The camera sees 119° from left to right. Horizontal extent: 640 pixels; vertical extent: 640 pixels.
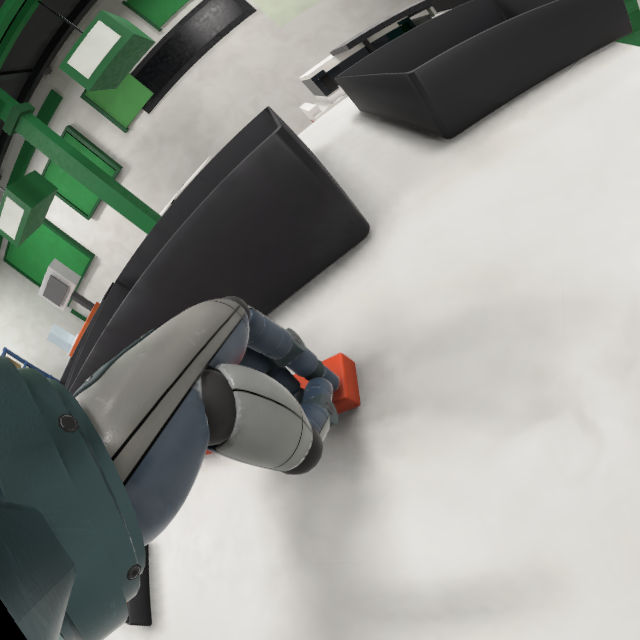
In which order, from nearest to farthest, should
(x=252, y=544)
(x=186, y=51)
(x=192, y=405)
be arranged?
(x=192, y=405)
(x=252, y=544)
(x=186, y=51)

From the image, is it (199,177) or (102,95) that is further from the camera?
(102,95)

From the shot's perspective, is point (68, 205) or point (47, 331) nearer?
point (68, 205)

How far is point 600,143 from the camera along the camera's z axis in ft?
0.486

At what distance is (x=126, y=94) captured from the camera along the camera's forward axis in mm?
3043

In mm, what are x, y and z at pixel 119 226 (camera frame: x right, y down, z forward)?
(-3535, -1649, 4485)

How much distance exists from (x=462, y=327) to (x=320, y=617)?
19.8 cm

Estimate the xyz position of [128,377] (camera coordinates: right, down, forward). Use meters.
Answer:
(-0.044, 0.013, 0.061)

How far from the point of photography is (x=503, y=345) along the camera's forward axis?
0.150 metres

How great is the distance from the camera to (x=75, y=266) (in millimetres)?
4634

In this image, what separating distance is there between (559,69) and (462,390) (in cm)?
41.7

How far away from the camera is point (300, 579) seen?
145 millimetres

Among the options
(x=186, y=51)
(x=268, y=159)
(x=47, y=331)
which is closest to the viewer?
(x=268, y=159)

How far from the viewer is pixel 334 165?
1.430 feet

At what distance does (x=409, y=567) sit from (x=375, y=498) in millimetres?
45

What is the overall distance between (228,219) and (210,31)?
15.993 ft

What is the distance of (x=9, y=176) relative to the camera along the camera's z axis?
3.098 metres

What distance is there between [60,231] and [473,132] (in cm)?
643.5

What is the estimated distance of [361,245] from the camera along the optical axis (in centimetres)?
28.2

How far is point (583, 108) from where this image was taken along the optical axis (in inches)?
6.72

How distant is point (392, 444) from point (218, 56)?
501.6 centimetres

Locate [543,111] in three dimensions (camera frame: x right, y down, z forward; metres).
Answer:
(0.228, -0.213, 0.205)

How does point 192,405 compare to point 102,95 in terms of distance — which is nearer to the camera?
point 192,405
